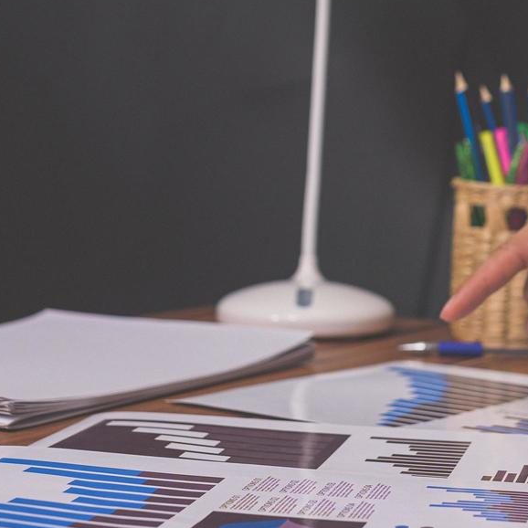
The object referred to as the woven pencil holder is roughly 10 centimeters long.
